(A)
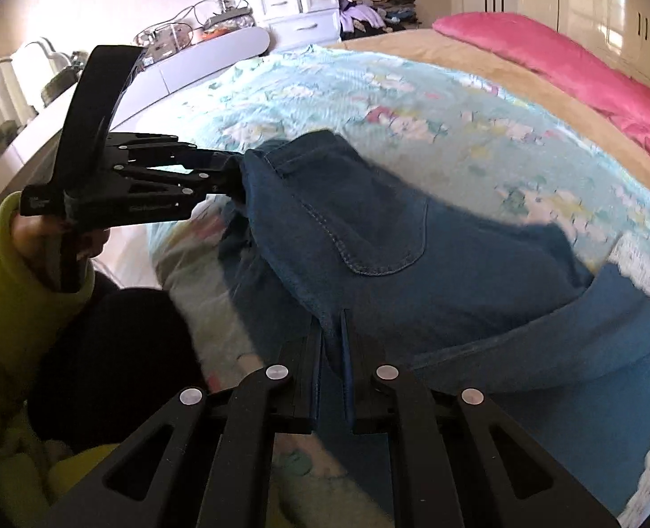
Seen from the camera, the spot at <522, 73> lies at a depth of 0.508 m.
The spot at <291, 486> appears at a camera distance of 0.124 m.
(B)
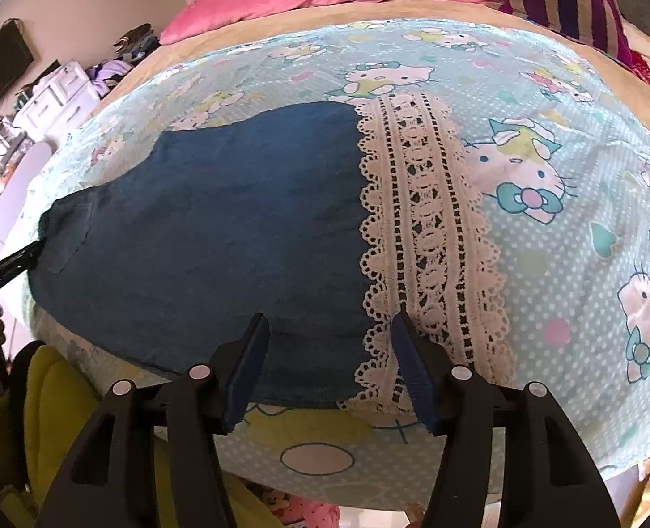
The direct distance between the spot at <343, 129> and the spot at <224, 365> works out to 0.168 m.
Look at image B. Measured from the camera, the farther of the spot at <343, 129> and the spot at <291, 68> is the spot at <291, 68>.
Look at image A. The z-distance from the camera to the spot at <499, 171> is 0.251 m.
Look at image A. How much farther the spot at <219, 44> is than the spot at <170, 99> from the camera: 0.390 m.
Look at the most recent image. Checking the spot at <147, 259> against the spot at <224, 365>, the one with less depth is the spot at <224, 365>.
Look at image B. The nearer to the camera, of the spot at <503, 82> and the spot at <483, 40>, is the spot at <503, 82>.
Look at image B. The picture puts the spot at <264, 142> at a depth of 0.200 m.
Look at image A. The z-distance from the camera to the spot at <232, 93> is 0.491 m.
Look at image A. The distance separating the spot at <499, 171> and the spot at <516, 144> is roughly 0.091 m.
